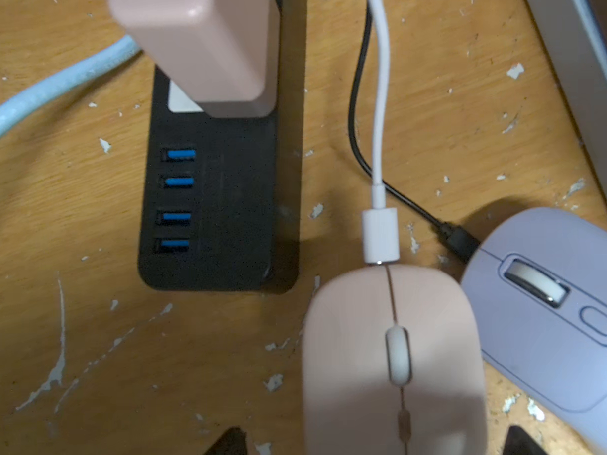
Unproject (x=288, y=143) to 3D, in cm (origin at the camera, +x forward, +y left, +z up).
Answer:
(13.3, 0.4, 2.9)

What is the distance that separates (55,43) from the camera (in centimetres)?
19.4

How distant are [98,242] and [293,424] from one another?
115mm

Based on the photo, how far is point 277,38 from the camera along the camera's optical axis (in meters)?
0.12

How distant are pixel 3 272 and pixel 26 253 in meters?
0.01

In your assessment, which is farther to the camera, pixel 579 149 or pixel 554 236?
pixel 579 149

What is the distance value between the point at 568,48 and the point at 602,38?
0.01 m

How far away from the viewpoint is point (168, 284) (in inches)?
4.82

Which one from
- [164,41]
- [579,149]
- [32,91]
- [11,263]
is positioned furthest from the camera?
[11,263]

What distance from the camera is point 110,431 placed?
0.15 meters

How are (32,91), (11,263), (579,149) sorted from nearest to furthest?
(579,149), (32,91), (11,263)

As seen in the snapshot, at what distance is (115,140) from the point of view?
0.578 feet

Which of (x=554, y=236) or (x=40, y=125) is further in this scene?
(x=40, y=125)

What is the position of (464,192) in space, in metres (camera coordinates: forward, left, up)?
(0.130, -0.067, 0.013)

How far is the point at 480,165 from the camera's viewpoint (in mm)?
130

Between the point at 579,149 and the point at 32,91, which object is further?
the point at 32,91

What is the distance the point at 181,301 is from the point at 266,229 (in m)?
0.06

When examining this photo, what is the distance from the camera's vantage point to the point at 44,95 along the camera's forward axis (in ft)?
0.52

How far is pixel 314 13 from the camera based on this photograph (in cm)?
16.1

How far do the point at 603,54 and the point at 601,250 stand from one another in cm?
6.4

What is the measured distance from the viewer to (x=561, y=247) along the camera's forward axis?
3.86 inches

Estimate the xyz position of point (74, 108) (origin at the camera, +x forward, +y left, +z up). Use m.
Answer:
(0.185, 0.104, 0.051)

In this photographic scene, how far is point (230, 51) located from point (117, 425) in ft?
0.48
